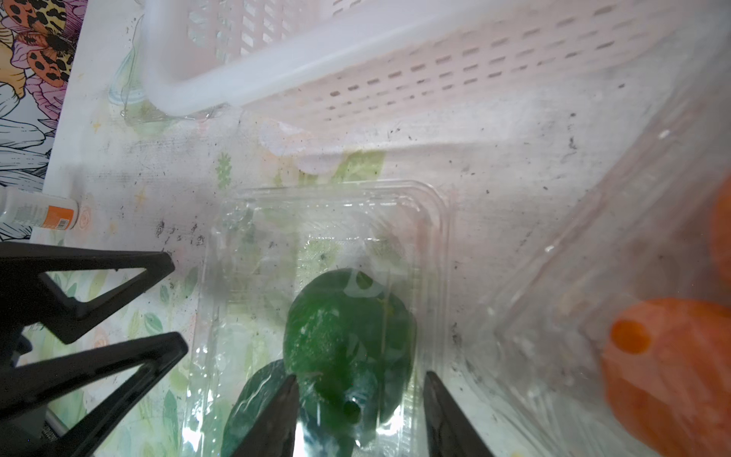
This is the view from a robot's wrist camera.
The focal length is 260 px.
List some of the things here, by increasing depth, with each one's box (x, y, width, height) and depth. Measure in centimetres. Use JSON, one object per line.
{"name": "green vegetable", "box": [221, 360, 66, 97], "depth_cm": 12.9}
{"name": "clear plastic container", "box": [182, 181, 268, 275], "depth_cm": 21.6}

